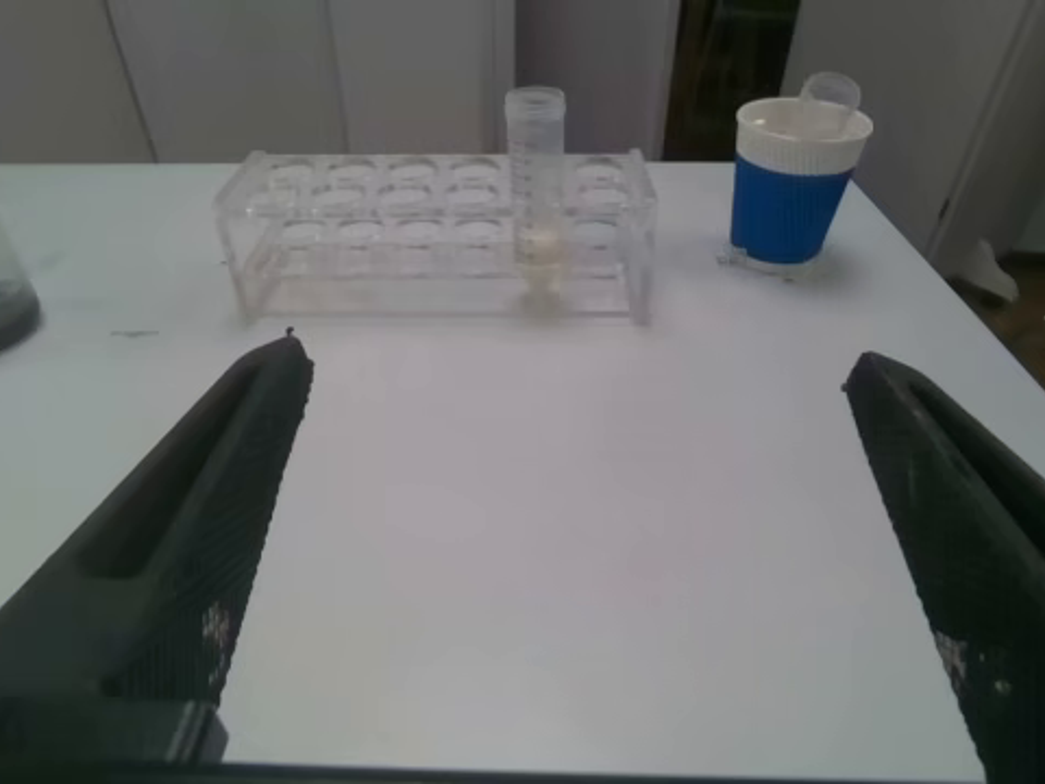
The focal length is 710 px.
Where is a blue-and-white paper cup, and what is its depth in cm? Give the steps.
Location: (793, 170)
Opposite edges: (737, 182), (844, 188)
Size in the image = sqrt((844 - 737)**2 + (188 - 182)**2) = 107 px
Real size ~ 6.1 cm
Depth = focal length * real size / size in the image = 710 * 6.1 / 107 = 40.5 cm
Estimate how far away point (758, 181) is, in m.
0.425
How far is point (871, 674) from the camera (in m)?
0.244
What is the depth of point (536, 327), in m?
0.408
